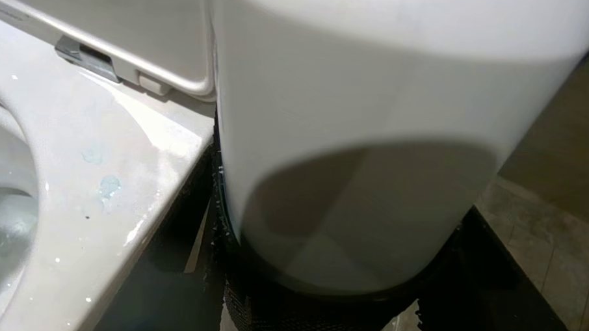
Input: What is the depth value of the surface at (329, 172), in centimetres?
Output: 6.3cm
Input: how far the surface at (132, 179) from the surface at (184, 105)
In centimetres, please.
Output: 7.0cm
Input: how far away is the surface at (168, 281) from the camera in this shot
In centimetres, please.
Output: 7.9cm
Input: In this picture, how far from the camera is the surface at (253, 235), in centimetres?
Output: 8.1cm
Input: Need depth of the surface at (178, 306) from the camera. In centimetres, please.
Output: 7.5cm
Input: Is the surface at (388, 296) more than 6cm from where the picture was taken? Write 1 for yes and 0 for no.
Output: 1
